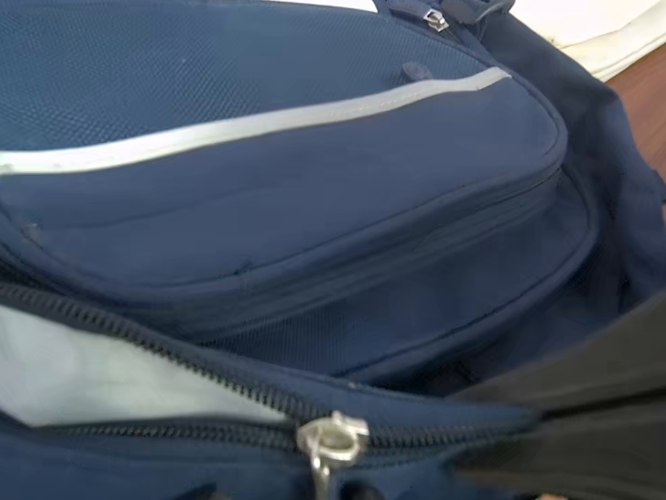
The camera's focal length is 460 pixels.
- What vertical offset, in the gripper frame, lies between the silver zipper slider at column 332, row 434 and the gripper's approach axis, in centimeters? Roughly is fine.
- Up by 2 centimetres.
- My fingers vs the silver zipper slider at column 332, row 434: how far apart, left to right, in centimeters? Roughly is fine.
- Right by 1 centimetre.
